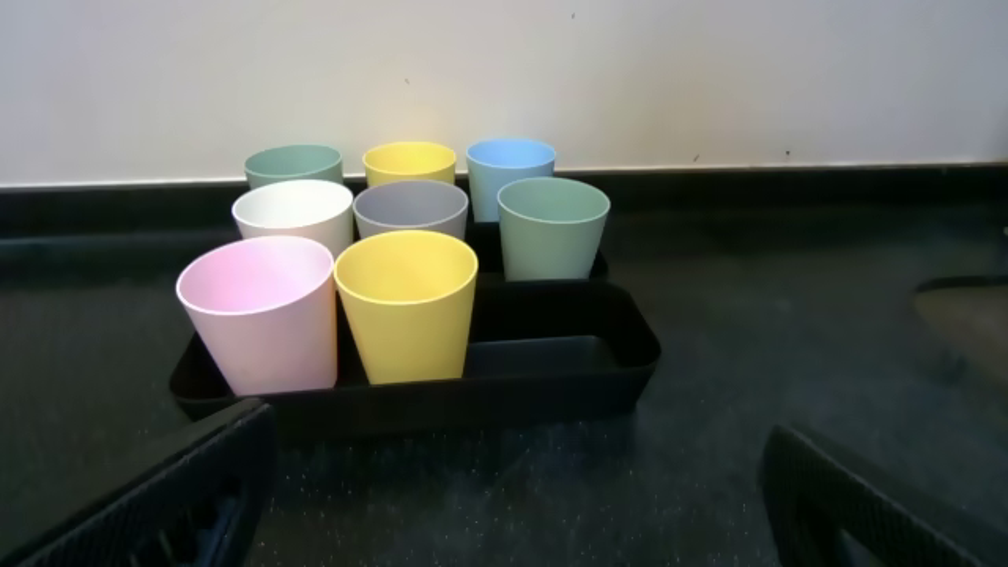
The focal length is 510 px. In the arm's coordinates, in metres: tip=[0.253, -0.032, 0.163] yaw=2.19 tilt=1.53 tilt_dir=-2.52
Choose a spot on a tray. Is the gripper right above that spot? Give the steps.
Tray: at (408, 400)
Where the gripper would land: below the picture
Offset right in the picture ≈ -0.052 m
Offset up in the picture ≈ 0.140 m
Picture right, in the arm's axes = (cos(yaw), sin(yaw)) = (cos(2.19), sin(2.19)) = (-0.580, 0.814)
Picture up, in the arm's axes = (-sin(yaw), cos(yaw)) = (-0.814, -0.580)
Move = offset right × picture right + offset up × picture up = -0.052 × (-0.580, 0.814) + 0.140 × (-0.814, -0.580) = (-0.084, -0.124) m
Goal = tip + move = (0.253, -0.032) + (-0.084, -0.124) = (0.169, -0.156) m
Distance to move = √((-0.084)² + (-0.124)²) = 0.150 m
Lined up (within 0.02 m)? 0.150 ≥ 0.02, so no
